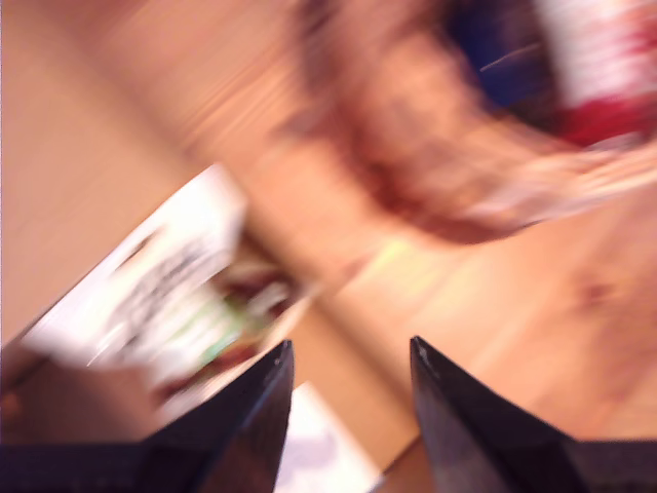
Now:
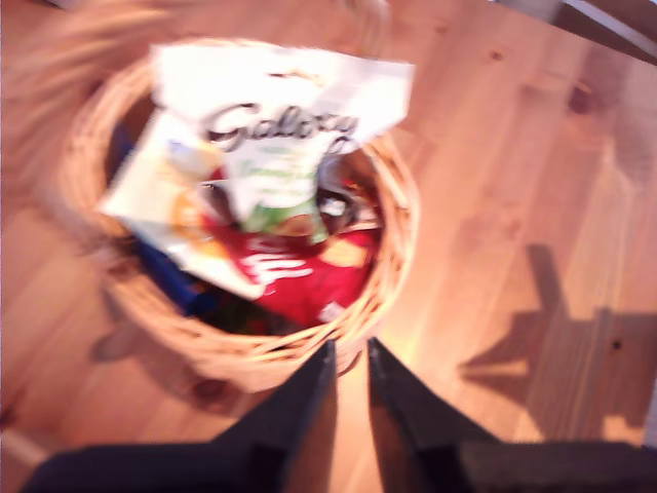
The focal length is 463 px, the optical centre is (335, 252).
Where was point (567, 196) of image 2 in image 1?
out of view
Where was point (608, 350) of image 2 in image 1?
out of view
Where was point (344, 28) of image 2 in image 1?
out of view
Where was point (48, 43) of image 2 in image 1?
out of view
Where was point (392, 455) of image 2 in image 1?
on the gripper
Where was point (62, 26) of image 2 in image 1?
out of view
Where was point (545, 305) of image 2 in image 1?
out of view
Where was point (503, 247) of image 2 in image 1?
out of view
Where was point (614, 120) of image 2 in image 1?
out of view
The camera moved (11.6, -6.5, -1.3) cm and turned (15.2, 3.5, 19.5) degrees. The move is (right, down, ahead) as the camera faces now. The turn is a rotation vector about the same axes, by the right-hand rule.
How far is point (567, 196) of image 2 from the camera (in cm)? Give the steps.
In image 1: out of view, so can't triangulate
Depth ≈ 41.0 cm
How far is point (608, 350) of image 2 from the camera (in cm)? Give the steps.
In image 1: out of view, so can't triangulate
Depth ≈ 35.9 cm
